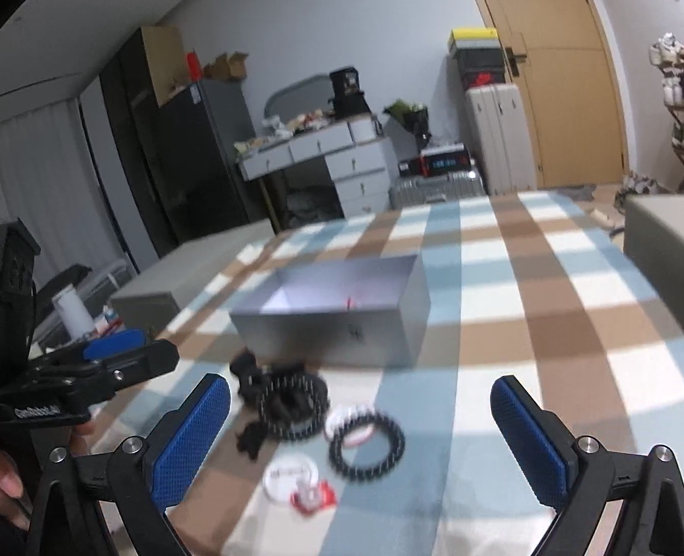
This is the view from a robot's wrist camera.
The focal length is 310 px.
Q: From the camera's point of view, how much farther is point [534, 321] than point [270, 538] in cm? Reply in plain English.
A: From the viewpoint, point [534, 321] is farther than point [270, 538] by approximately 10.2 cm.
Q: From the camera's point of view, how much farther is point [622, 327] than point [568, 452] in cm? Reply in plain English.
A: From the viewpoint, point [622, 327] is farther than point [568, 452] by approximately 13.5 cm.
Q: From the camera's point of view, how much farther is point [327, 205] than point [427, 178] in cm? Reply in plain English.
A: From the viewpoint, point [327, 205] is farther than point [427, 178] by approximately 67.7 cm.
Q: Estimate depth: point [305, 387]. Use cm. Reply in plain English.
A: The camera is separated from point [305, 387] by 22.9 cm.
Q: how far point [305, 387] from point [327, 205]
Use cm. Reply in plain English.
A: distance from point [305, 387] to point [327, 205] is roughly 196.3 cm
